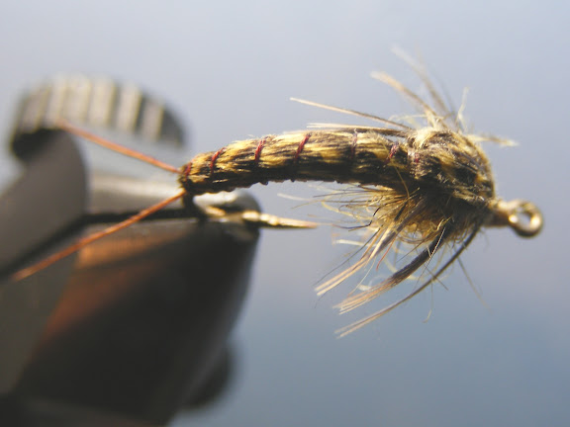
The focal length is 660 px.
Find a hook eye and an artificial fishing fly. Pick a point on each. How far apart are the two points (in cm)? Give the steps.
Hook eye: at (520, 216), depth ≈ 3.4 cm
Artificial fishing fly: at (378, 176), depth ≈ 2.8 cm
Gap in the image plane ≈ 0.8 cm
Depth gap = 3.4 - 2.8 = 0.6 cm
Straight-line distance = sqrt(gap in the image plane^2 + depth gap^2) = sqrt(0.8^2 + 0.6^2) = 1.0 cm
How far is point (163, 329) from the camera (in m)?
0.032
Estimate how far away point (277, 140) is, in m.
0.029
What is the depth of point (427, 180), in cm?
2.8
